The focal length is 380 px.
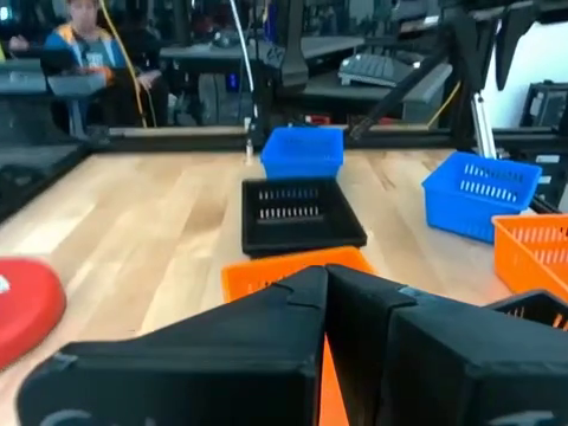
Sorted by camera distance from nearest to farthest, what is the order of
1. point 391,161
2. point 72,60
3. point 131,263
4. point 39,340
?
point 39,340
point 131,263
point 391,161
point 72,60

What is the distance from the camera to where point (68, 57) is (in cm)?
209.3

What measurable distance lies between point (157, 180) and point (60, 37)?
199.4 cm

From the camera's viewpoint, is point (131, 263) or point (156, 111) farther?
point (156, 111)

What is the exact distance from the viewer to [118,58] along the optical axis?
2.35m

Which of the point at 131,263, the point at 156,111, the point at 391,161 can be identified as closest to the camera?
the point at 131,263

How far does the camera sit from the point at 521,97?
3.31 metres

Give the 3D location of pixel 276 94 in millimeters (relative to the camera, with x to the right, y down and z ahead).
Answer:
(-14, -230, 743)

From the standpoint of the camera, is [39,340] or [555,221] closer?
[39,340]

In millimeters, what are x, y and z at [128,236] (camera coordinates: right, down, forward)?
(-203, 30, 502)

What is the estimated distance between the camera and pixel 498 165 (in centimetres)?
54.2

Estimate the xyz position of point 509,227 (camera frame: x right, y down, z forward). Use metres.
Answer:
(0.242, 0.016, 0.405)

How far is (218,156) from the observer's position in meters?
0.79

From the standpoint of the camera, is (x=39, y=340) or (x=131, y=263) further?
(x=131, y=263)

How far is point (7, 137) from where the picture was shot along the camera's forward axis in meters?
3.36

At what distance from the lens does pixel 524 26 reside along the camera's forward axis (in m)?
0.39

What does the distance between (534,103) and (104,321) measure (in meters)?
3.82

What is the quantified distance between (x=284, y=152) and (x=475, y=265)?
0.39m

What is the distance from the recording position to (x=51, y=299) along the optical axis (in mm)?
359

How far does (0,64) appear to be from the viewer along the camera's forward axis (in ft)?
6.31

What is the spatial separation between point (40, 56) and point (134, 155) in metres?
1.70

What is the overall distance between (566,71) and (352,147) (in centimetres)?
332.7

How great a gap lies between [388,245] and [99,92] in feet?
6.88
